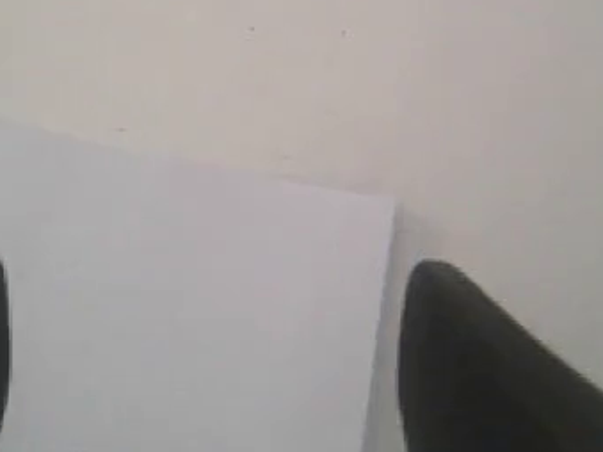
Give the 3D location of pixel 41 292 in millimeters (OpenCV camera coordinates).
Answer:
(-66, 17, 222)

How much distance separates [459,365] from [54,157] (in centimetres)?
15.2

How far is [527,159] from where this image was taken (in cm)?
23.9

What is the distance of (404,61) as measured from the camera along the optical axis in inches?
9.37

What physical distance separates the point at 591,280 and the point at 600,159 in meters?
0.03

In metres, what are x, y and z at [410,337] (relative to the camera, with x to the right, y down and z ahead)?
(0.014, 0.015, 0.121)

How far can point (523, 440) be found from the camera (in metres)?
0.09

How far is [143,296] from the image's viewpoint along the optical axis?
225 millimetres

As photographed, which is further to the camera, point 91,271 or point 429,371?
point 91,271

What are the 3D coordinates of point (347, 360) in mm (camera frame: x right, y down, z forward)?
(11, 33, 228)

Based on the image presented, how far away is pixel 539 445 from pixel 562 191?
16.4 cm

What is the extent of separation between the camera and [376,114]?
236mm

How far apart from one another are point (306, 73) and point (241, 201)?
1.54 inches

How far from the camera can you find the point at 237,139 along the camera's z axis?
0.759 ft

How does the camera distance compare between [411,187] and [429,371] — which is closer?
[429,371]

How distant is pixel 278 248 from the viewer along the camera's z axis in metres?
0.23

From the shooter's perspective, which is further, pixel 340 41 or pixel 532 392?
pixel 340 41

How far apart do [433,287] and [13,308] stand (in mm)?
141

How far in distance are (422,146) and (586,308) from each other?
0.189 feet

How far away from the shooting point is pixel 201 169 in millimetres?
230

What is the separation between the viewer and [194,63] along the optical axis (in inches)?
9.12
